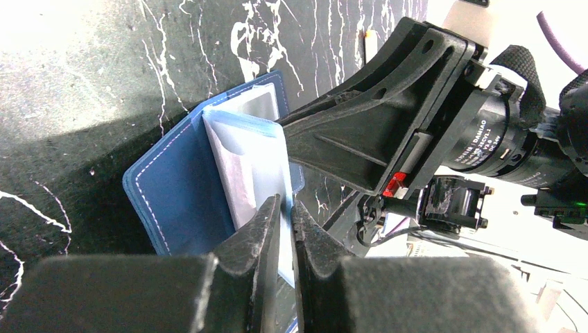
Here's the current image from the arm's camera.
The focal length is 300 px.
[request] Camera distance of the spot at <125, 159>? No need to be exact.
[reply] 142 mm
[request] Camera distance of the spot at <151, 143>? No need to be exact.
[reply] 151 mm
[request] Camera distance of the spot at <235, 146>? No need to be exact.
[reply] 158 mm
